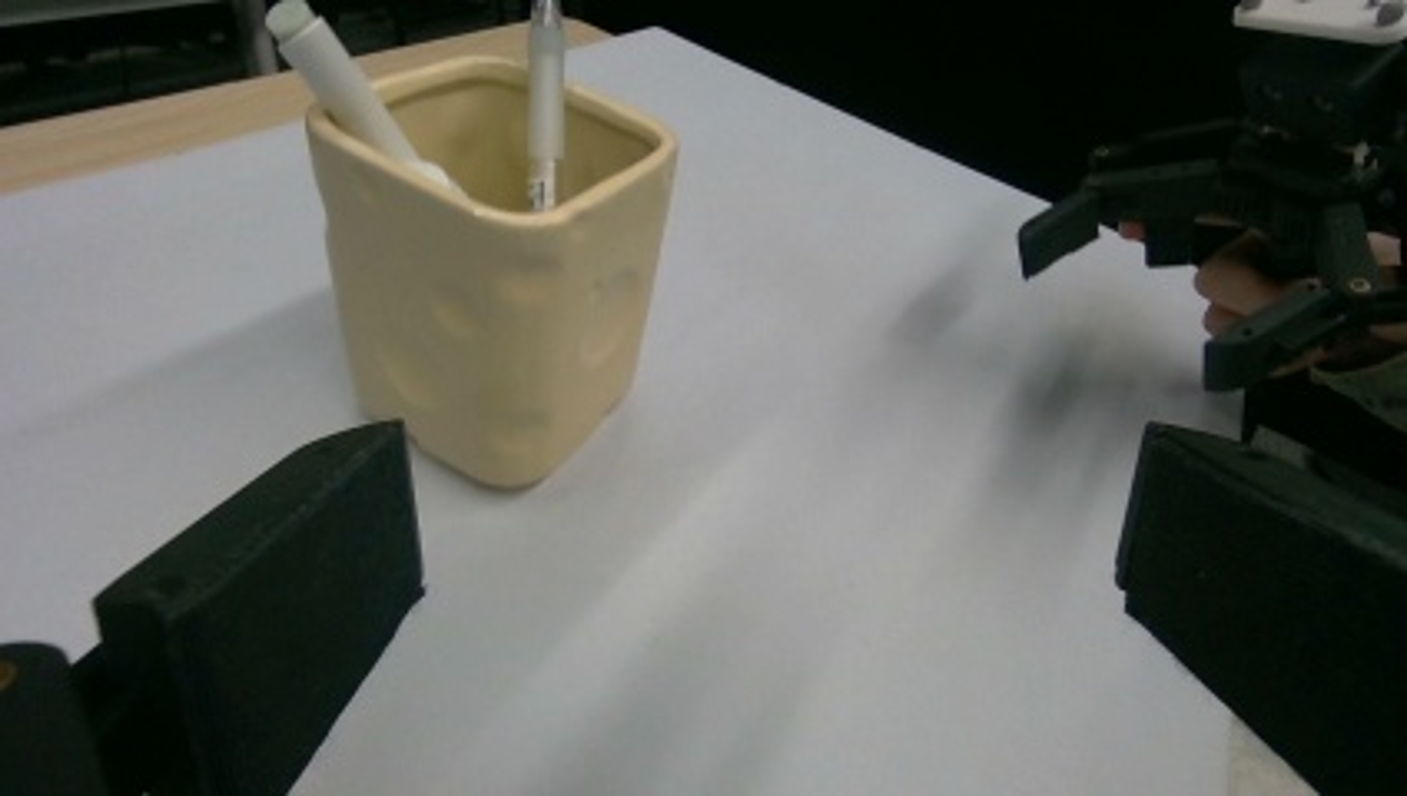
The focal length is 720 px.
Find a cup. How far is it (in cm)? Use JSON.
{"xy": [489, 276], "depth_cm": 18.1}
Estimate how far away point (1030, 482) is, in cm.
31.1
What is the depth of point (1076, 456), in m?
0.331
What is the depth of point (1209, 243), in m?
0.319
